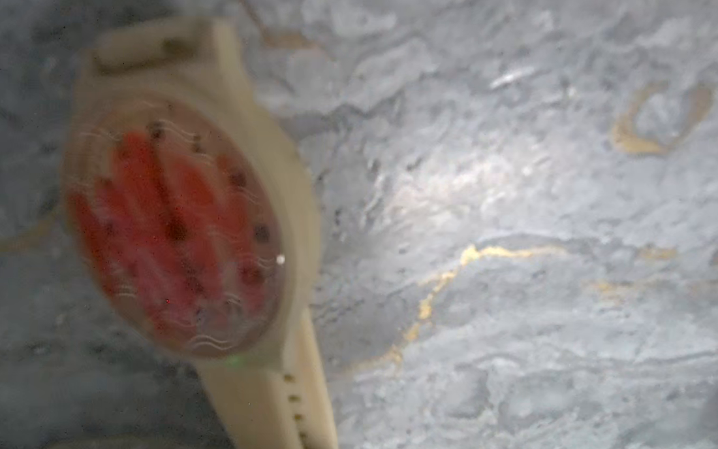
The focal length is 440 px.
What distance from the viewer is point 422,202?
0.206 feet

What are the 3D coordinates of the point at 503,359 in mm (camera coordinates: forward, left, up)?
(82, -26, -23)

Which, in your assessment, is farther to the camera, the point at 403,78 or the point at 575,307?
the point at 575,307

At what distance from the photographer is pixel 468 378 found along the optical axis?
8.2cm

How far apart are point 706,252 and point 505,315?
3.4cm

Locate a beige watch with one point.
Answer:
(271, 383)

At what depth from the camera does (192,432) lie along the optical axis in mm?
75

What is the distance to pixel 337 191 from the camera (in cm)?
5.9

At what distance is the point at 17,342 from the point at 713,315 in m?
0.12

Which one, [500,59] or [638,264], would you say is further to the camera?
[638,264]

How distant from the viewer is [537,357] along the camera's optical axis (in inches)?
3.28

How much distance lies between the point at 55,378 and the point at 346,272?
0.05 metres

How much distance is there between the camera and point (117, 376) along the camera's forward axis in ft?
0.21

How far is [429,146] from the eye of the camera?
0.194ft

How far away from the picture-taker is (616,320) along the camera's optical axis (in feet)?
0.27

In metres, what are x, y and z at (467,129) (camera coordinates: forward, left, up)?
(0.059, -0.013, 0.011)

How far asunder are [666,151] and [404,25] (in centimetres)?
4.3
